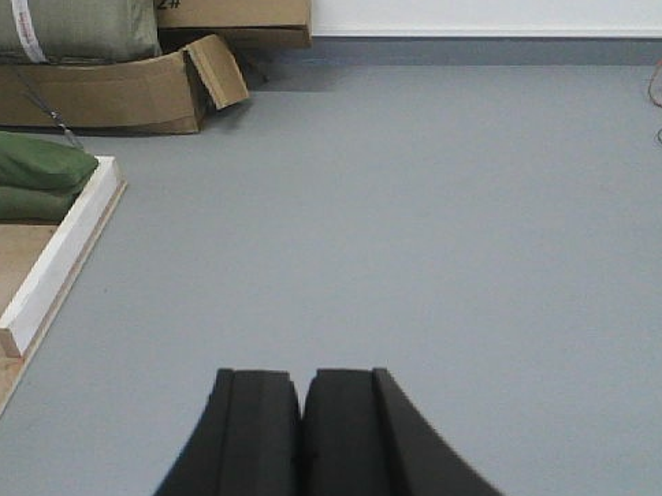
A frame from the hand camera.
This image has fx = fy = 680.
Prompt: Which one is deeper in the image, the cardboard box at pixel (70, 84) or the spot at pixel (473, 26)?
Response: The spot at pixel (473, 26) is deeper.

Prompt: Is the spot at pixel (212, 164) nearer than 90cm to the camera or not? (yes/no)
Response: No.

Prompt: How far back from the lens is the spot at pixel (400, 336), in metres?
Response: Its depth is about 1.415m.

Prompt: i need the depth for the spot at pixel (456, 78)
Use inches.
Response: Around 96.4in.

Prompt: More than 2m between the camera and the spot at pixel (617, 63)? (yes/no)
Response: Yes.

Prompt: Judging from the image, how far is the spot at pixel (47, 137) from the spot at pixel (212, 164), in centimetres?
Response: That's roughly 57.9cm.

